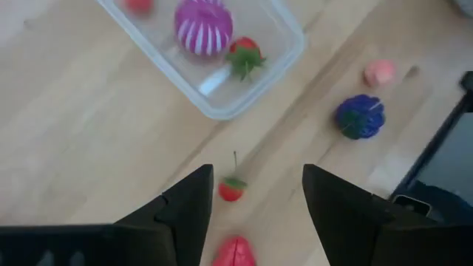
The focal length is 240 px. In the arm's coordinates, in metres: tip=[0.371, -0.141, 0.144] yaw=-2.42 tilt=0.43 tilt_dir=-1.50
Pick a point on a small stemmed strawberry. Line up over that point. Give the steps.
Small stemmed strawberry: pixel (230, 189)
Spot straight below the gripper: (210, 152)
Error right in the image ≈ 0.018 m
Error up in the image ≈ -0.037 m
Image right, in the arm's axes = (cos(yaw), sin(yaw)) = (cos(-2.42), sin(-2.42)) = (-0.751, -0.661)
Image up, in the arm's axes = (-sin(yaw), cos(yaw)) = (0.661, -0.751)
Move = error right × image right + error up × image up = 0.018 × (-0.751, -0.661) + (-0.037) × (0.661, -0.751) = (-0.038, 0.016) m
New position = tip + move = (0.371, -0.141) + (-0.038, 0.016) = (0.333, -0.125) m
Distance to move = √((-0.038)² + 0.016²) = 0.041 m
Lined up before moving (within 0.02 m)? 0.041 ≥ 0.02, so no
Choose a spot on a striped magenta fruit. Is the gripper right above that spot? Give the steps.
Striped magenta fruit: pixel (203, 26)
Spot straight below the gripper: (210, 152)
Error right in the image ≈ -0.012 m
Error up in the image ≈ 0.114 m
Image right, in the arm's axes = (cos(yaw), sin(yaw)) = (cos(-2.42), sin(-2.42)) = (-0.751, -0.661)
Image up, in the arm's axes = (-sin(yaw), cos(yaw)) = (0.661, -0.751)
Move = error right × image right + error up × image up = -0.012 × (-0.751, -0.661) + 0.114 × (0.661, -0.751) = (0.084, -0.078) m
New position = tip + move = (0.371, -0.141) + (0.084, -0.078) = (0.455, -0.219) m
Distance to move = √(0.084² + (-0.078)²) = 0.115 m
Lined up (within 0.02 m)? 0.115 ≥ 0.02, so no
